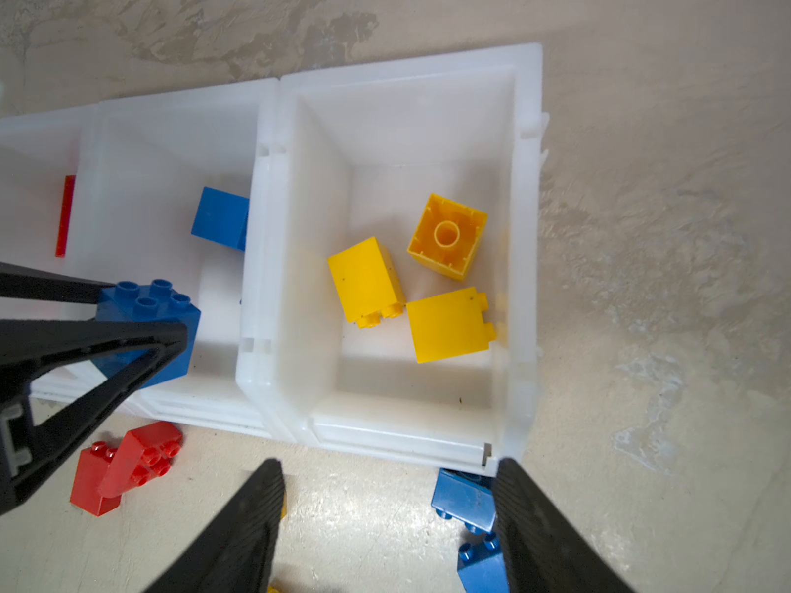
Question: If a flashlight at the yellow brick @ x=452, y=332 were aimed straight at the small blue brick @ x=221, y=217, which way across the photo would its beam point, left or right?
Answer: left

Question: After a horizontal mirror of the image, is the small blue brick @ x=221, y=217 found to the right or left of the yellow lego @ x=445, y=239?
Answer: right

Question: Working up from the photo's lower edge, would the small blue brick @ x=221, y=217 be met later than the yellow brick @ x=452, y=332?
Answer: yes

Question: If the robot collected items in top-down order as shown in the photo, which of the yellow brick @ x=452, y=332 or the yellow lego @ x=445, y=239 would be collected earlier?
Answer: the yellow lego

